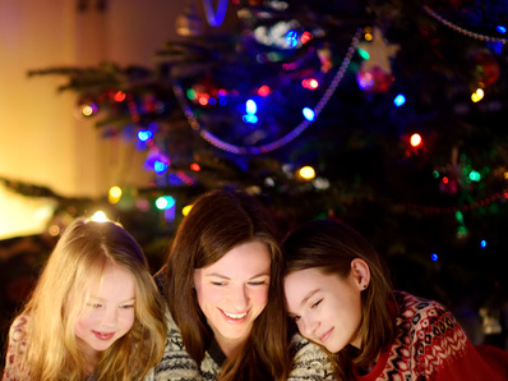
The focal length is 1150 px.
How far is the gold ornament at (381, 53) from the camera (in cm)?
346.7
